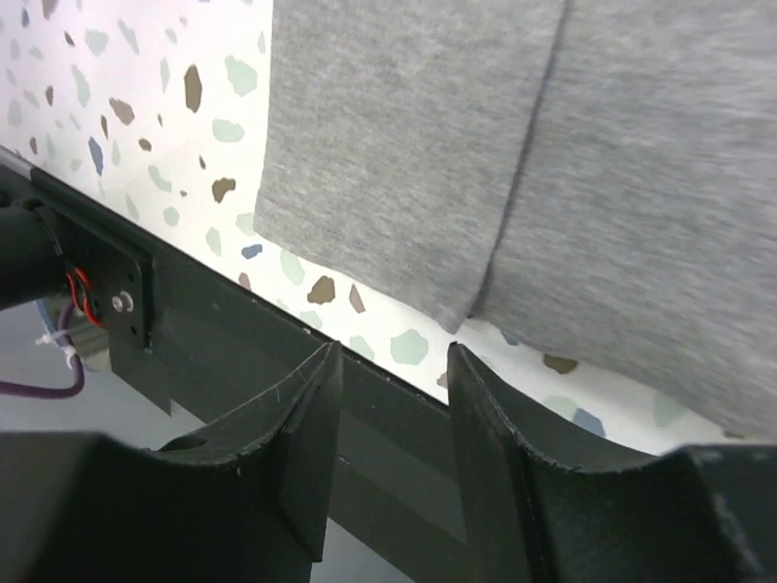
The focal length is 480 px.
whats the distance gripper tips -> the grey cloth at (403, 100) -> 0.091 metres
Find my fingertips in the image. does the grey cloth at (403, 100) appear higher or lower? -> higher
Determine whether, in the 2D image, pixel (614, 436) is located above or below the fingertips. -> below
